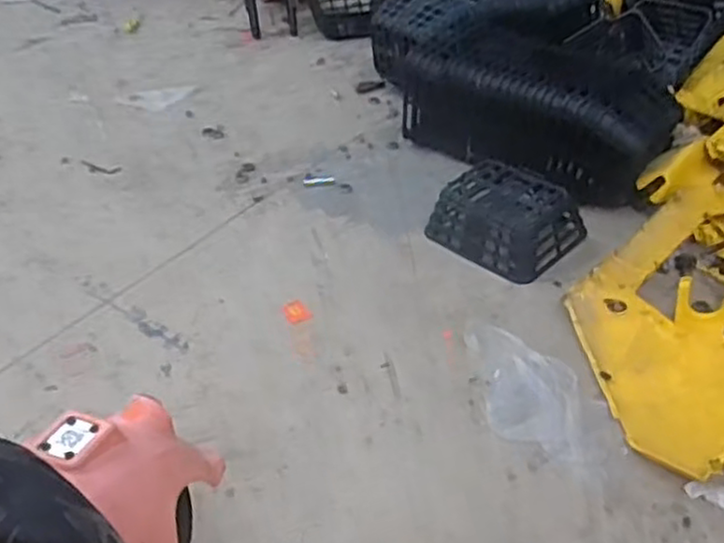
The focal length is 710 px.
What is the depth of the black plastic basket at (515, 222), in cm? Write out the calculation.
Edges: (444, 186), (572, 250)
Real size ~ 33.0 cm
Size in the image = sqrt((572 - 444)**2 + (250 - 186)**2) = 143 px
Depth = focal length * real size / size in the image = 710 * 33.0 / 143 = 163.8 cm
